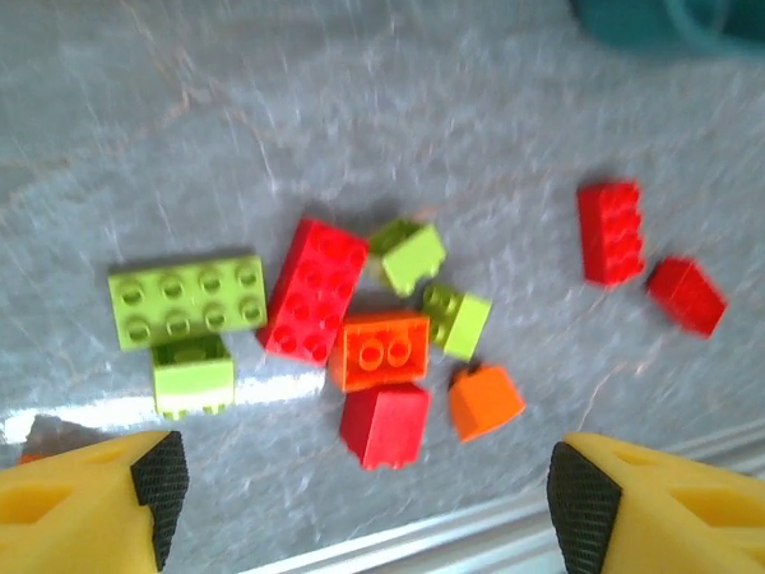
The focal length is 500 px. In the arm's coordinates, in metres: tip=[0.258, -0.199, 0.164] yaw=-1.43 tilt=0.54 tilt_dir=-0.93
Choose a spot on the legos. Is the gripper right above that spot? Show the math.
Legos: at (313, 291)
Going straight down, the gripper lands at: (217, 292)
Offset right in the image ≈ 0.042 m
Offset up in the image ≈ -0.003 m
Image right, in the arm's axes = (cos(yaw), sin(yaw)) = (cos(-1.43), sin(-1.43)) = (0.140, -0.990)
Image up, in the arm's axes = (-sin(yaw), cos(yaw)) = (0.990, 0.140)
Move = offset right × image right + offset up × image up = 0.042 × (0.140, -0.990) + (-0.003) × (0.990, 0.140) = (0.003, -0.042) m
Target = tip + move = (0.258, -0.199) + (0.003, -0.042) = (0.261, -0.241) m
Distance to move = √(0.003² + (-0.042)²) = 0.042 m
Lined up (within 0.02 m)? 0.042 ≥ 0.02, so no
